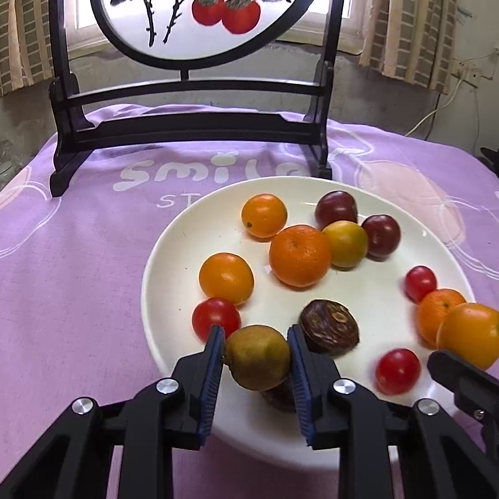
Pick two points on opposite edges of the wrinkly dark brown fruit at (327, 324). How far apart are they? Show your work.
Actual size ≈ 3.7 cm
Edge pixels: (318, 299), (339, 354)
Apparent size = sqrt((339 - 318)^2 + (354 - 299)^2) = 59 px
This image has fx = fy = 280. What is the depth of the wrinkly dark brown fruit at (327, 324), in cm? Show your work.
Depth = focal length * actual size / apparent size = 280 * 3.7 / 59 = 17.6 cm
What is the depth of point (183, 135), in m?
0.330
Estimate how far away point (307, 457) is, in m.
0.111
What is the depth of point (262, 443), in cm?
11.6
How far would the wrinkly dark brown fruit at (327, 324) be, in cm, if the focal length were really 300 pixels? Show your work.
Depth = focal length * actual size / apparent size = 300 * 3.7 / 59 = 18.8 cm
